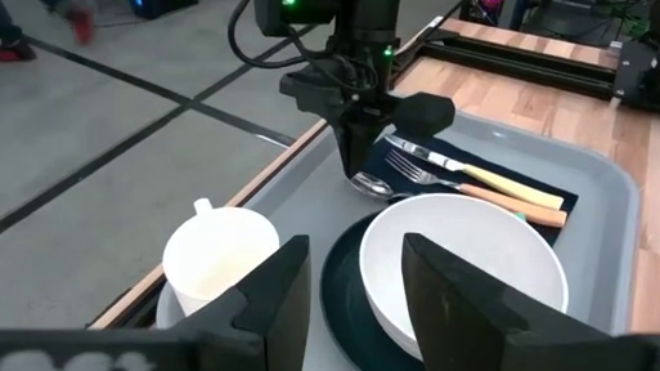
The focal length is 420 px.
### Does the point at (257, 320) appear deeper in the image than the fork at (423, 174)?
no

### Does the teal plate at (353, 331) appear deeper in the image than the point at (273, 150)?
no

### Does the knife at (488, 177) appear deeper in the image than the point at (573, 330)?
yes

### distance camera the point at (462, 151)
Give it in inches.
20.4

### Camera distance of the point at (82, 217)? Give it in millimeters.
1650

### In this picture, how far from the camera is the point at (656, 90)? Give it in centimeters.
60.0

